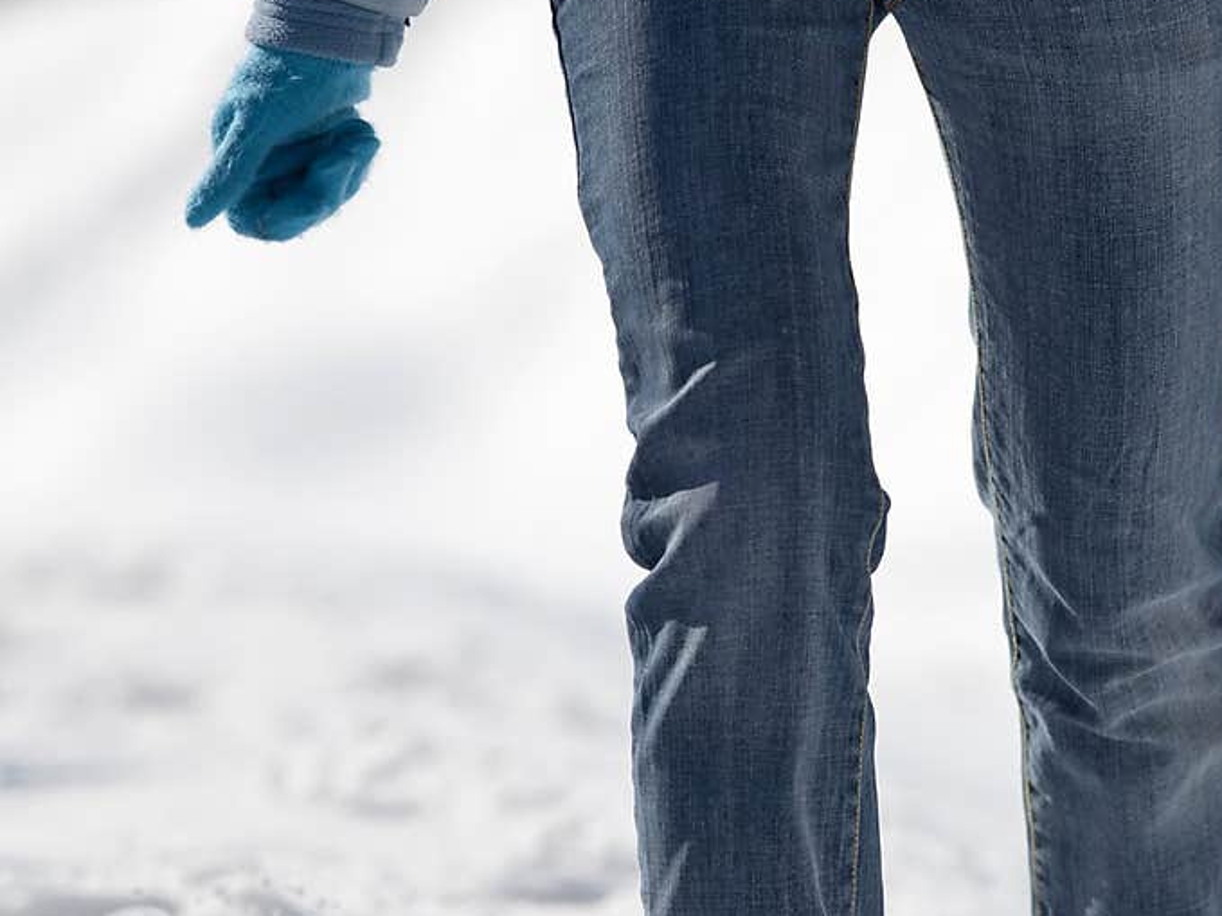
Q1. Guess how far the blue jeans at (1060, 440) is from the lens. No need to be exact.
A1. Estimated at 242 cm.

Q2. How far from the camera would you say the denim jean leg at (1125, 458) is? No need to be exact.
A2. 241 cm or so.

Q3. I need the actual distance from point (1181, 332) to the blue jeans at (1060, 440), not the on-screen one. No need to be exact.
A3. My estimate is 11 cm.

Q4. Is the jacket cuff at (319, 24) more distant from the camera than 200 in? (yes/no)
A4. no

